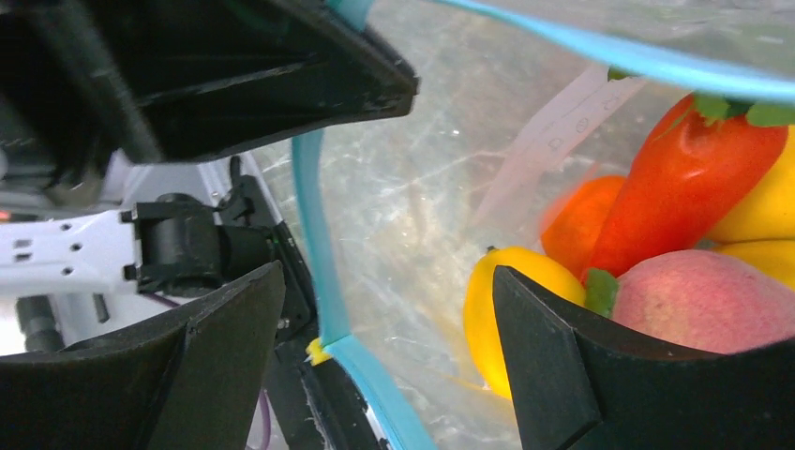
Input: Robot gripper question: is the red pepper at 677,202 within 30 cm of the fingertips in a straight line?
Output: yes
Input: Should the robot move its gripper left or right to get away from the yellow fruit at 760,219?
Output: left
